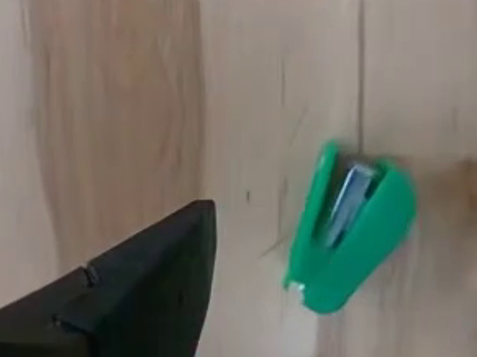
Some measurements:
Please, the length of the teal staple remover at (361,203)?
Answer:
4.3 centimetres.
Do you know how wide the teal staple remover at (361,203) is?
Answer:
2.6 centimetres.
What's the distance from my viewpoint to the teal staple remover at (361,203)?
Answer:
14.1 centimetres.
